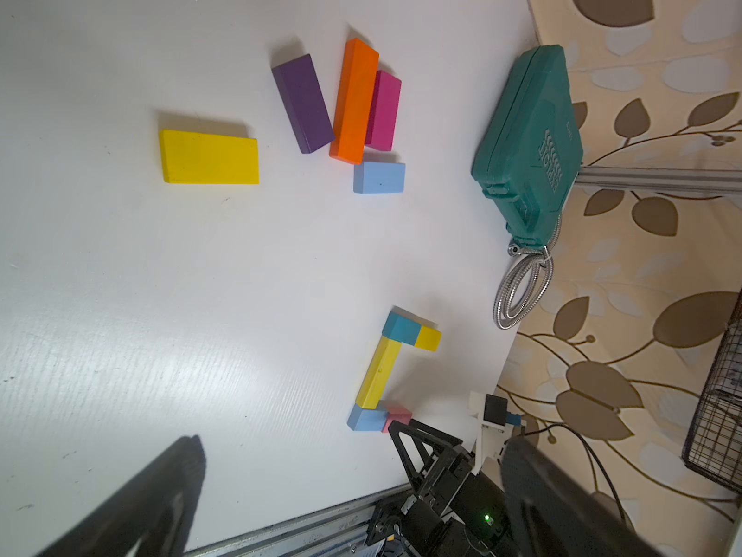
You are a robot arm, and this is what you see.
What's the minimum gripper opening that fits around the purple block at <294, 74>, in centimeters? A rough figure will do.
3 cm

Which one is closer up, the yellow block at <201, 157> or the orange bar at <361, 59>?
the yellow block

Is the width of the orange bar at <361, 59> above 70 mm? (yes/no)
no

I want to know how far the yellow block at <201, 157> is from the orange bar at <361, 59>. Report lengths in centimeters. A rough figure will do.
16 cm

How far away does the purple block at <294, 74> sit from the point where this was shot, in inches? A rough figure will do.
9 in

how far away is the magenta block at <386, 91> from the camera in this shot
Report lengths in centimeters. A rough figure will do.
29 cm

